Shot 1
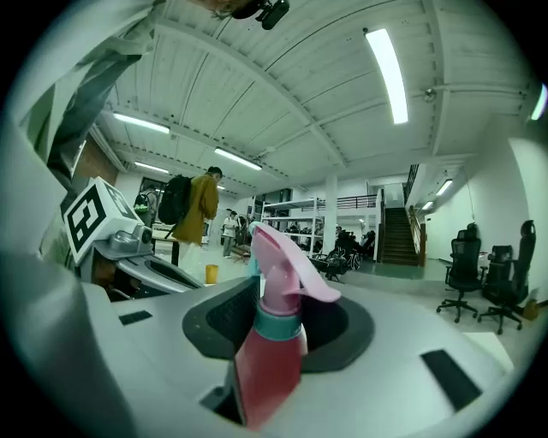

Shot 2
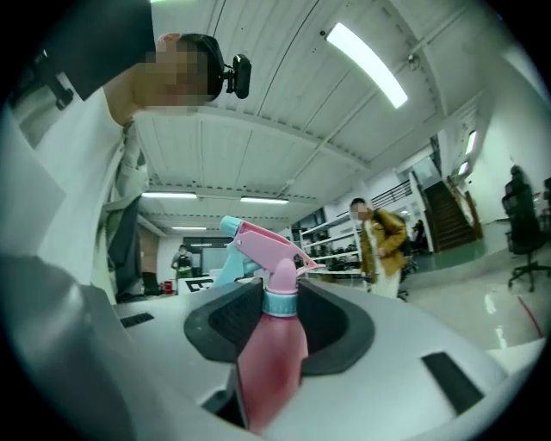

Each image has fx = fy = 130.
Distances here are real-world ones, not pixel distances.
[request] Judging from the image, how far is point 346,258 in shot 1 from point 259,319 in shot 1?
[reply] 8.6 feet
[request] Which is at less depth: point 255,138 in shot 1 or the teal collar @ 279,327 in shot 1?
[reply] The teal collar @ 279,327 in shot 1
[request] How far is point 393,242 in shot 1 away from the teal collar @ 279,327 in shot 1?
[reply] 16.8 feet
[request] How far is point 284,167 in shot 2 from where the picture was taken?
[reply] 8.5 feet
